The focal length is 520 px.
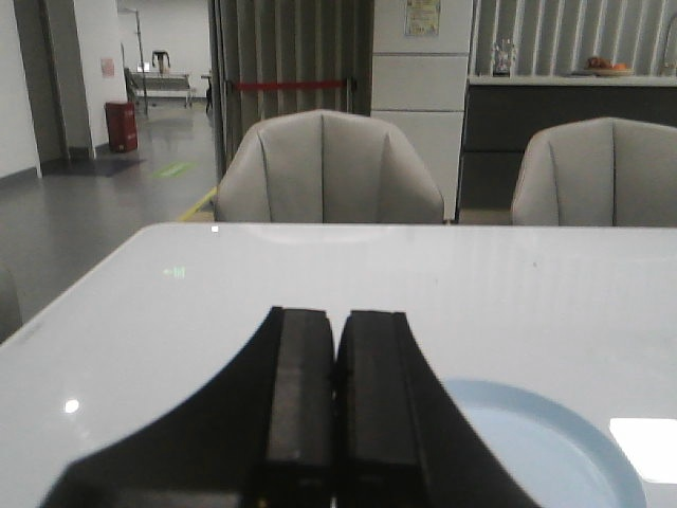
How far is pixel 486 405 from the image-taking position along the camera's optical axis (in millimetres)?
438

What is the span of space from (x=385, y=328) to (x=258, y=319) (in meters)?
0.502

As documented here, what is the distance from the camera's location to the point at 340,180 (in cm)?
118.6

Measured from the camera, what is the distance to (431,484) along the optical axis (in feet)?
0.226

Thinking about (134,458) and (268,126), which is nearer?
(134,458)

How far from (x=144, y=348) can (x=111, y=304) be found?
131 mm

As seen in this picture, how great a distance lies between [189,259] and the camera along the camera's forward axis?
774mm

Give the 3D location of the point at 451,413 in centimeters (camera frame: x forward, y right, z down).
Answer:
(8.4, 1.8, 2.9)

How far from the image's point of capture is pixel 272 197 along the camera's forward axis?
115.1 centimetres

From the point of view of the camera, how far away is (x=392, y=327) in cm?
10.8

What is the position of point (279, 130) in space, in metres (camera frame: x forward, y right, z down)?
(1.188, -0.137, -0.229)

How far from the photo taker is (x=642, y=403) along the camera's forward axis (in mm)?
441

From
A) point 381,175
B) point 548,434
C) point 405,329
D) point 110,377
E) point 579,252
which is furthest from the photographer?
point 381,175

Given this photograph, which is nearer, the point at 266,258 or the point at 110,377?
the point at 110,377

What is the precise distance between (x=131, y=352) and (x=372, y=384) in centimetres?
49.2

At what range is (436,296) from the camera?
2.126 ft

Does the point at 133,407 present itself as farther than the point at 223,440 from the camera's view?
Yes

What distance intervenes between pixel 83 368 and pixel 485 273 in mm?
505

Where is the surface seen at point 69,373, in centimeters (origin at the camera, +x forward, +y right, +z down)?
(48.7, -25.2, 13.3)

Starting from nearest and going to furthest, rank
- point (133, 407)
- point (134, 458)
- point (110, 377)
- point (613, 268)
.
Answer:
point (134, 458) → point (133, 407) → point (110, 377) → point (613, 268)

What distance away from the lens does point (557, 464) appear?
375mm

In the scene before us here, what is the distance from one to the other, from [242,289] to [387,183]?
0.561 meters

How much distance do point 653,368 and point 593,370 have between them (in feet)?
0.186
